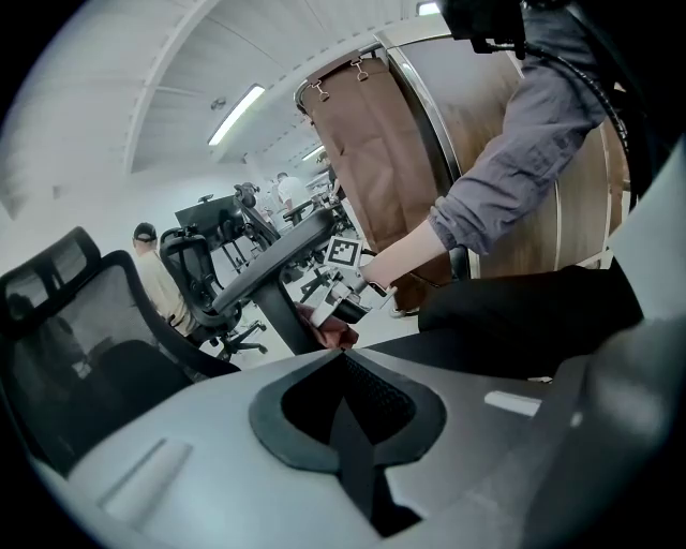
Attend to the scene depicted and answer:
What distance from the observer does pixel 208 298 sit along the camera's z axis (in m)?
0.948

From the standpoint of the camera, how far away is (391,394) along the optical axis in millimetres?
62

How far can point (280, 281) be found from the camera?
0.218m

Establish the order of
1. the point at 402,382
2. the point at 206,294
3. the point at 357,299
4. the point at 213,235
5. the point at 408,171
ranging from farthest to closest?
1. the point at 213,235
2. the point at 206,294
3. the point at 408,171
4. the point at 357,299
5. the point at 402,382

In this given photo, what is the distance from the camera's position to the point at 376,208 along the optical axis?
48.0cm

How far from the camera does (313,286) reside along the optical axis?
1.722 metres

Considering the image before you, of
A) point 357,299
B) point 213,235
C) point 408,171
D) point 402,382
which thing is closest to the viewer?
point 402,382

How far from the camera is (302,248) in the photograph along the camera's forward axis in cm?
15.2

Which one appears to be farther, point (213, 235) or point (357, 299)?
point (213, 235)

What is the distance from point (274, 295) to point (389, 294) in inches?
8.17

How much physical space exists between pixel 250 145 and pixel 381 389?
450.7 centimetres

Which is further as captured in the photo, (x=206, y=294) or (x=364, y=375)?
(x=206, y=294)

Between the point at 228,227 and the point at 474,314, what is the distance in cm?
309.8

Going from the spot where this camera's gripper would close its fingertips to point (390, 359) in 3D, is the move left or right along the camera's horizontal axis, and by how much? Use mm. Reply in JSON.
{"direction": "right", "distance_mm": 20}

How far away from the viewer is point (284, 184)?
6.660ft

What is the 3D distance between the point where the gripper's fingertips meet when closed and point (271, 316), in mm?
180

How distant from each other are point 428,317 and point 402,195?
0.381m

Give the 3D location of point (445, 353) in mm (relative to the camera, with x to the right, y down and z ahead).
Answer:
(109, 88, 146)

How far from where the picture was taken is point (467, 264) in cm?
45.6

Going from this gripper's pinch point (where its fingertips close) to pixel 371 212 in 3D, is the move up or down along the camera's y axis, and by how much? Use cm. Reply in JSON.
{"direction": "up", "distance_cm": 24.0}

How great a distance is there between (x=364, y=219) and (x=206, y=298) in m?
1.189

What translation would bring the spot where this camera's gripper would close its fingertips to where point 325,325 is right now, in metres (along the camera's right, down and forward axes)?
(-0.044, 0.052, 0.196)

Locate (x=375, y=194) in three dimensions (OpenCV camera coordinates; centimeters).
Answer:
(9.7, -23.5, 46.0)

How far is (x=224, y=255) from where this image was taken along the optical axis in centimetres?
232.6

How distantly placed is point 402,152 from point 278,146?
4.331m

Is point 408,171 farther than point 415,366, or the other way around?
point 408,171

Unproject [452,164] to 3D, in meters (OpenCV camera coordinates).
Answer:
(0.284, -0.279, 0.328)
